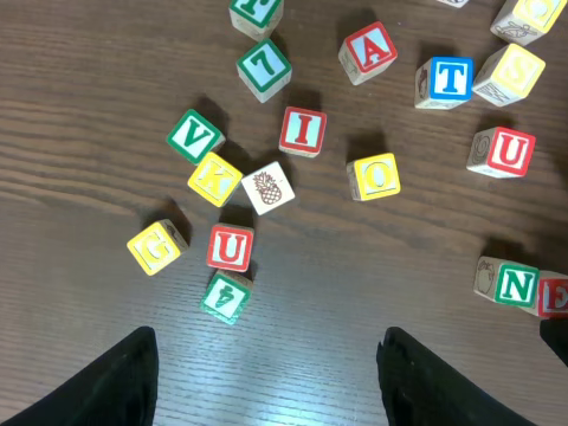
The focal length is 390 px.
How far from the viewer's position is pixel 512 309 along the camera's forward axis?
32.0cm

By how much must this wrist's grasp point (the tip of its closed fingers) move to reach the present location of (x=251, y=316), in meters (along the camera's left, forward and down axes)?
(0.021, 0.218, 0.051)

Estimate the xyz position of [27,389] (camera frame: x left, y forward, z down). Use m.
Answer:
(0.215, 0.310, 0.149)

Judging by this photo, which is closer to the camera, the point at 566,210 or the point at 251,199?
the point at 251,199

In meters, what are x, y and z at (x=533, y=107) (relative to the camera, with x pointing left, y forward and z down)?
(-0.198, 0.313, -0.084)

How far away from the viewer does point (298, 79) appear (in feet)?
1.00

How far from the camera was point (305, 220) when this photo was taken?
1.019 ft

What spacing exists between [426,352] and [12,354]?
0.35 m

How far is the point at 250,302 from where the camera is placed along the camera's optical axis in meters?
0.31

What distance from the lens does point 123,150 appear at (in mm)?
303

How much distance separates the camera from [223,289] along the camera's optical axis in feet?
0.92

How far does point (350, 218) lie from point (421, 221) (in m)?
0.06

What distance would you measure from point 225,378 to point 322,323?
0.09m

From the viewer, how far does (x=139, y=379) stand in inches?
3.18

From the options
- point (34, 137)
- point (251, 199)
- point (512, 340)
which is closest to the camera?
point (251, 199)

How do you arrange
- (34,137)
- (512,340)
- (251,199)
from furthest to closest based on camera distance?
1. (512,340)
2. (34,137)
3. (251,199)

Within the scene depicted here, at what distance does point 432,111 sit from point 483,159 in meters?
0.05

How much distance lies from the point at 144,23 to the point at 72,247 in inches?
7.47

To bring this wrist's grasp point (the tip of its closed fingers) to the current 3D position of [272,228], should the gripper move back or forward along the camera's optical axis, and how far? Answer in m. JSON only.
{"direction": "forward", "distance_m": 0.215}

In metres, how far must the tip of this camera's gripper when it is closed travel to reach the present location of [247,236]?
0.19

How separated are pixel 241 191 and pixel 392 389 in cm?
23.3

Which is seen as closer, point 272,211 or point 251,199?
point 251,199

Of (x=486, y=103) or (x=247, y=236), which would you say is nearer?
(x=247, y=236)

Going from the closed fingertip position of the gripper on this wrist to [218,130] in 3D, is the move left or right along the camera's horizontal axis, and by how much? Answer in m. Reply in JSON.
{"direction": "left", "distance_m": 0.042}

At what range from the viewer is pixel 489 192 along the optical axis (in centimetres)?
31.5

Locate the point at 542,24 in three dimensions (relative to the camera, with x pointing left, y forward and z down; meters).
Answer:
(-0.183, 0.280, -0.134)

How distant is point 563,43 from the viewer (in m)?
0.31
